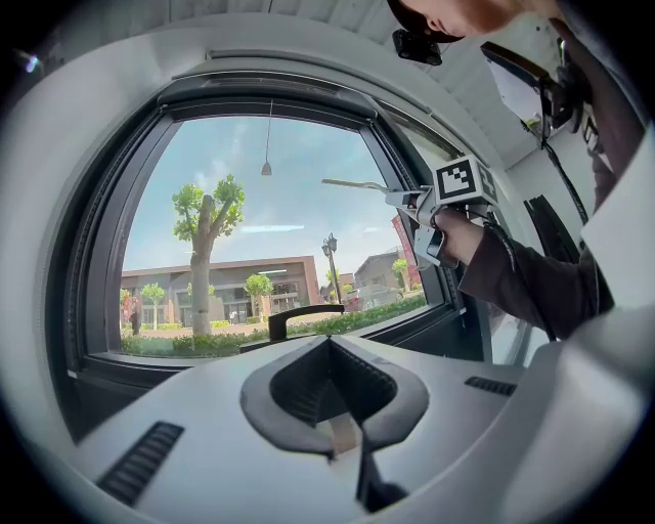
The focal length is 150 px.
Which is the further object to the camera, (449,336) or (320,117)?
(320,117)

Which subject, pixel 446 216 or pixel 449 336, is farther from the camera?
pixel 449 336

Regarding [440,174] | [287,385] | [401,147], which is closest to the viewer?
[287,385]

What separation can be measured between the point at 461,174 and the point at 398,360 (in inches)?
9.41

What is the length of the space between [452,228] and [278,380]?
0.27m

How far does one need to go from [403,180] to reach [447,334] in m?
0.44

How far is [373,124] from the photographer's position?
0.49 m

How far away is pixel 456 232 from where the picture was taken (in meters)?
0.19

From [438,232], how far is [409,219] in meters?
0.11

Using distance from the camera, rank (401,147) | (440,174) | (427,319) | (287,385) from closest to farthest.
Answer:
(287,385) < (440,174) < (427,319) < (401,147)

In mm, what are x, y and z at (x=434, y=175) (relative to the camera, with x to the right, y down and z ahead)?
(161, -128, 186)

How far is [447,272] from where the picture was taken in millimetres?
329

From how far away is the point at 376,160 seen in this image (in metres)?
0.50

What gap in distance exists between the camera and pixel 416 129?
1.10 meters

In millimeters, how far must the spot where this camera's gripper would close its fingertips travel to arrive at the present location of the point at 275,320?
144

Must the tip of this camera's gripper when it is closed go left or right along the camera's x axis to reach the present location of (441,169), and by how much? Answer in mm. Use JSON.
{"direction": "right", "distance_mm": 161}

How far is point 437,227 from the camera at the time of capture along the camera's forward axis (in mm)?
204

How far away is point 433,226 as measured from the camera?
8.07 inches

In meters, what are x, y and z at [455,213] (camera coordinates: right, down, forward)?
(0.192, -0.070, 0.185)

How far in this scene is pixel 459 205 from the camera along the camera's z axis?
0.576 ft

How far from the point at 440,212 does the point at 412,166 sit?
1.083 ft

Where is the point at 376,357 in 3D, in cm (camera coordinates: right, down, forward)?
(2.6, 5.1, 7.1)

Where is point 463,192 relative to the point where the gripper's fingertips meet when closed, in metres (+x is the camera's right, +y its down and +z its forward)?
(0.172, -0.143, 0.044)

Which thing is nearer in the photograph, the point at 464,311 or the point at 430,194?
the point at 430,194

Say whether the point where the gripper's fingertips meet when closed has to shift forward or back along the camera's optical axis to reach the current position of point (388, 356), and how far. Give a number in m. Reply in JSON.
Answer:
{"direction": "back", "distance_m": 0.038}

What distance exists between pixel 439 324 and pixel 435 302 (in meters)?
0.09

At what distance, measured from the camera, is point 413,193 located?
0.23 m
